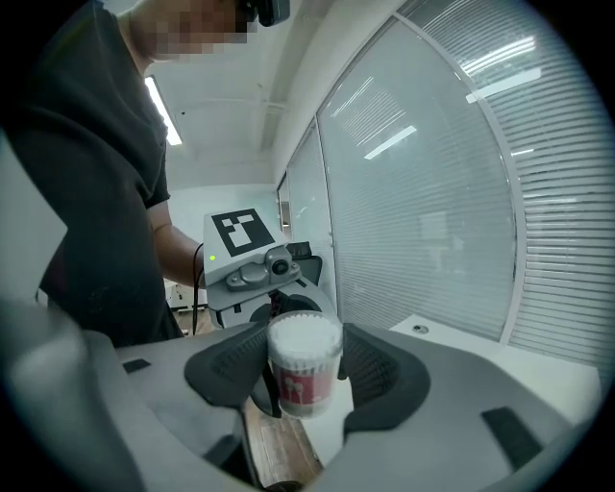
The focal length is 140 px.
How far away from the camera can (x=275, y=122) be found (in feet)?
7.24

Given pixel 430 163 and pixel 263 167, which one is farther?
pixel 263 167

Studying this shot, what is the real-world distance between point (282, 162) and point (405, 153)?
6.875 ft

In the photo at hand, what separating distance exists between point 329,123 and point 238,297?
1.35 m

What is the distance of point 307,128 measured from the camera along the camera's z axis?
1.26 m

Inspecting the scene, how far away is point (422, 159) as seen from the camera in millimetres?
437

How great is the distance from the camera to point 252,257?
0.13 meters

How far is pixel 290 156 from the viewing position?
1.79 metres

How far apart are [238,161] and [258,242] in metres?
3.40

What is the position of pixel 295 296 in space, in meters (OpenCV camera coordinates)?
(-0.013, 0.050, 0.150)

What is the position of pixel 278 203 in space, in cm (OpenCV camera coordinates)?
(-60.8, -95.3, 289.3)

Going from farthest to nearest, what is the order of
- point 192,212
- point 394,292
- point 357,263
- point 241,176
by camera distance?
point 241,176
point 192,212
point 357,263
point 394,292

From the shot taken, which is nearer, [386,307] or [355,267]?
[386,307]

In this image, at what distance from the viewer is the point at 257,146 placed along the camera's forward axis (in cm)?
261.8

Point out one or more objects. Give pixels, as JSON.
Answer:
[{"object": "tub", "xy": [304, 361]}]

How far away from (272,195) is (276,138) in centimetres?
116.5

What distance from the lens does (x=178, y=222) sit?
2245 mm

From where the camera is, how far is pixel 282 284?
0.15 meters
